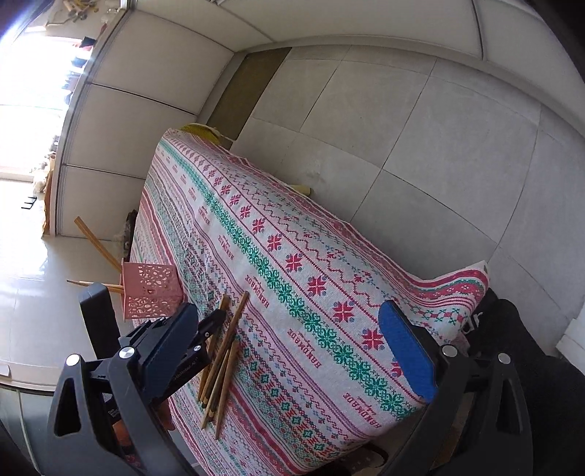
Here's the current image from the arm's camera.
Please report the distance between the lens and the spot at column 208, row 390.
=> 10.3 inches
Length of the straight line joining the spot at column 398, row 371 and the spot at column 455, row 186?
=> 15.2 inches
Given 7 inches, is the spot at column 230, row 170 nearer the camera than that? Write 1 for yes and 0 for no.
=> 0
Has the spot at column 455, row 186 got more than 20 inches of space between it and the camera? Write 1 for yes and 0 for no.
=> 0
